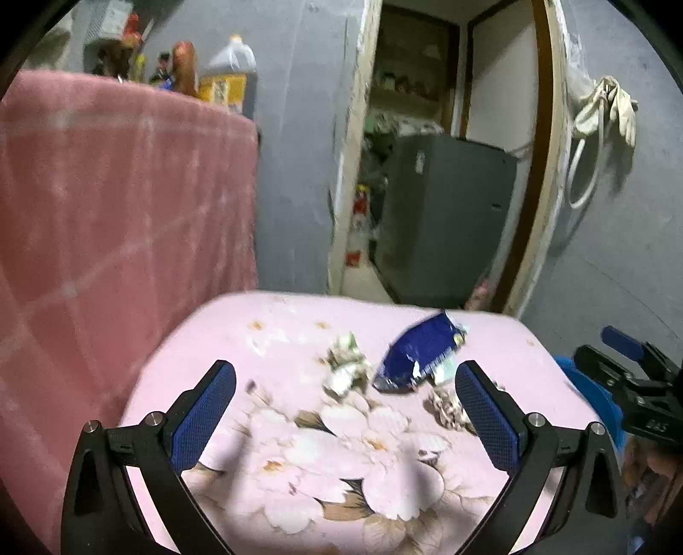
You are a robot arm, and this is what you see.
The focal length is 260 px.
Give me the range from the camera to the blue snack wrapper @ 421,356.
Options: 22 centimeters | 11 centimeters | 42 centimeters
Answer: 22 centimeters
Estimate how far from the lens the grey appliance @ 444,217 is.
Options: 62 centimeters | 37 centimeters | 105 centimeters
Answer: 105 centimeters
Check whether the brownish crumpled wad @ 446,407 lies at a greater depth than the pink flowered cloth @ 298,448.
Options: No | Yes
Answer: Yes
